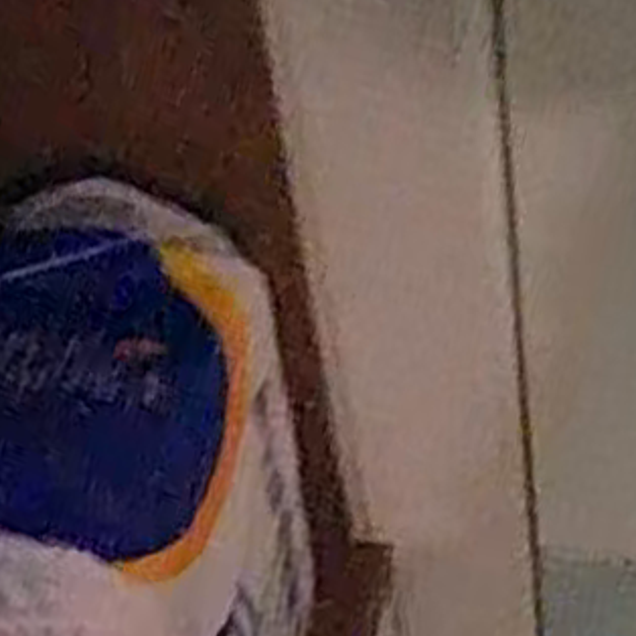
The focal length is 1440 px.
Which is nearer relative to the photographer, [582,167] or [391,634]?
[582,167]

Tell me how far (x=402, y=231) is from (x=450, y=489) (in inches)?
5.78

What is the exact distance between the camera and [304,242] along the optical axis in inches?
23.34

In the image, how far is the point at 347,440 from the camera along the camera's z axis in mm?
659

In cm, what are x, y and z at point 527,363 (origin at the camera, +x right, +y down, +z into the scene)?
(9.2, 2.0, 63.0)

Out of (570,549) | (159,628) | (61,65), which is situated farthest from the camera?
(570,549)

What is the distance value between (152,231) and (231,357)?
0.055m

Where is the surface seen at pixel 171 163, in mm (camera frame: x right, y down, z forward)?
(-58, -61, 567)

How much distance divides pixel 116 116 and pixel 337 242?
10.6cm

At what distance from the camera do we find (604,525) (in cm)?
67.2

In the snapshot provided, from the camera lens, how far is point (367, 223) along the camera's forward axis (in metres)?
0.583

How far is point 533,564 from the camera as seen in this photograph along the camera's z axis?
0.689m

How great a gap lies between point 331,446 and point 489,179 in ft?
0.538

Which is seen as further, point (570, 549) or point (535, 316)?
point (570, 549)

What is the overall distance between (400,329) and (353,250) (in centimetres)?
4.9

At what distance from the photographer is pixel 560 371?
633mm

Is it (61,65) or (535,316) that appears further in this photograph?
(535,316)

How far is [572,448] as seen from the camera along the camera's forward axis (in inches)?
25.79

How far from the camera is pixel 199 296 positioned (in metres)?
0.530

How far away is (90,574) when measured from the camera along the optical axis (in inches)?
16.73

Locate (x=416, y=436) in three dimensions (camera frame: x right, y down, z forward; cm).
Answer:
(4.5, 5.4, 65.6)

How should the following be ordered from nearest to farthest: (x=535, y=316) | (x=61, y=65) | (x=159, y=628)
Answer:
(x=159, y=628) < (x=61, y=65) < (x=535, y=316)
